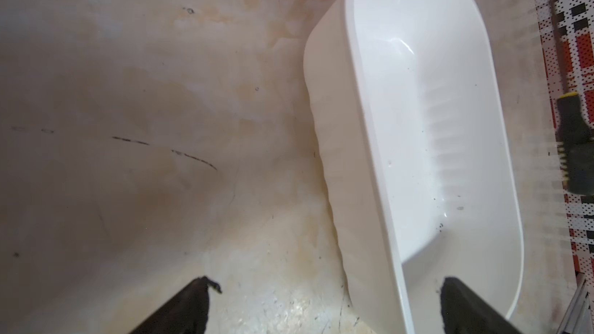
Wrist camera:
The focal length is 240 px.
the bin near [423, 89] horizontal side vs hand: right
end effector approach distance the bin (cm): 17.5
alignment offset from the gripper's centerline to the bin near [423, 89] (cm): 10.0 to the right and 3.4 up
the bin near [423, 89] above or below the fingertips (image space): above
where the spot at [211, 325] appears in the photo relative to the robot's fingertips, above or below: below
